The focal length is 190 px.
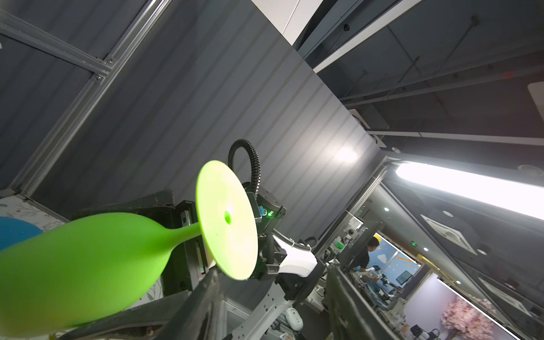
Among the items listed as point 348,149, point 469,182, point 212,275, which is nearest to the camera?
point 212,275

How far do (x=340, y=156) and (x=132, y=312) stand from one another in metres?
0.816

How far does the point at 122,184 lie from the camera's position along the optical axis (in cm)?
69.1

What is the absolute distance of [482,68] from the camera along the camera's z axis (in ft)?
6.703

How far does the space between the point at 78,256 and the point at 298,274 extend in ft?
1.530

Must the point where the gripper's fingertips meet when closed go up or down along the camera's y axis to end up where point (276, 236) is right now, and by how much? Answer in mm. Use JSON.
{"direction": "down", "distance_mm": 91}

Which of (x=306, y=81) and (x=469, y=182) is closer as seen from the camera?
(x=469, y=182)

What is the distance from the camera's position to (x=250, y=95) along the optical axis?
0.714 metres

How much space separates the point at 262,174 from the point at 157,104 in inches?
17.49

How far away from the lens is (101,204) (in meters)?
0.691

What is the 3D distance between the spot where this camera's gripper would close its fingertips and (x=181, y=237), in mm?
82

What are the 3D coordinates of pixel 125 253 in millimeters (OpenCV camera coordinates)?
(-98, 52, 127)

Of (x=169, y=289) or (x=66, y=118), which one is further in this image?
(x=66, y=118)

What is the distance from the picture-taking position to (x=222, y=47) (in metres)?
0.667

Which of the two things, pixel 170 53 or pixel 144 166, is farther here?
pixel 144 166

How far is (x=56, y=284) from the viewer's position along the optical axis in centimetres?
11.5

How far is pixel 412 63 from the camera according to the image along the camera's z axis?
2.636 metres

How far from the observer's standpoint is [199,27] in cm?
64.4

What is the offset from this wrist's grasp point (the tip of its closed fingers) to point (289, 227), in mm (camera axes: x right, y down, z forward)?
(76, 189, 759)

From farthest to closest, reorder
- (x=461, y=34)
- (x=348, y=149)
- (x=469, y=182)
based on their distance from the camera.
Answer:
1. (x=461, y=34)
2. (x=348, y=149)
3. (x=469, y=182)

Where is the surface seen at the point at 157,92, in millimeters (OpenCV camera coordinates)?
(-394, -251, 657)

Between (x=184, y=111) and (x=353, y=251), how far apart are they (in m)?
0.819

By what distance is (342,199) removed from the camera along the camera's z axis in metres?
0.879

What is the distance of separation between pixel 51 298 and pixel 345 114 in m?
0.864

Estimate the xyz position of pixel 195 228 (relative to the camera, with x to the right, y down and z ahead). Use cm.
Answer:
(-5.8, 4.1, 14.5)

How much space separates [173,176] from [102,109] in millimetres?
299

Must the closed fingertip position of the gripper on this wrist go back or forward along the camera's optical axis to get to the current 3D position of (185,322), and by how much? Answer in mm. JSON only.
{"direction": "back", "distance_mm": 32}
